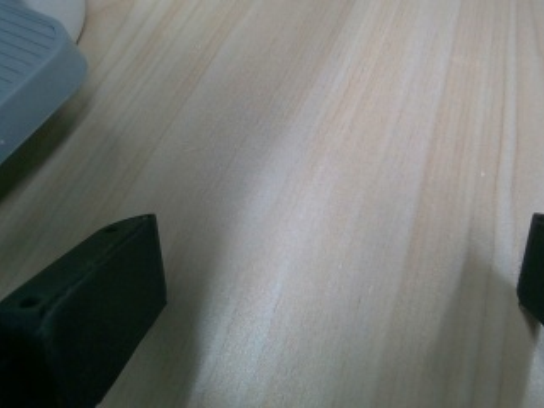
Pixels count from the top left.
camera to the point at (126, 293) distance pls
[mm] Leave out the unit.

73

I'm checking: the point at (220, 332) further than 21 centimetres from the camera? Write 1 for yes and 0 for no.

0

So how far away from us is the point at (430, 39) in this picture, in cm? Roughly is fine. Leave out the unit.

14

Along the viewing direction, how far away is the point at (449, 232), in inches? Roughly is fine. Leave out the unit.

4

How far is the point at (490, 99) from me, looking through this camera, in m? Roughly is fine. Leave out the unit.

0.12

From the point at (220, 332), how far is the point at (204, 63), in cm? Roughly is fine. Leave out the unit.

9

